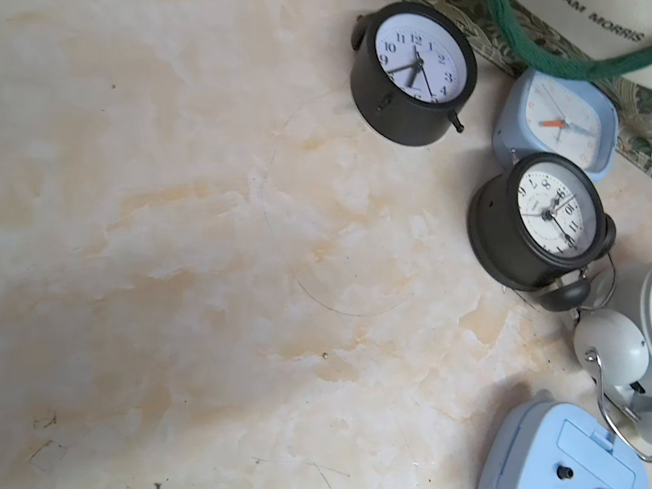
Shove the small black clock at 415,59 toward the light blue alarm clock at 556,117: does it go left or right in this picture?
right

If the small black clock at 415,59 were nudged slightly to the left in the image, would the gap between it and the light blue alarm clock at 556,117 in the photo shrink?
no

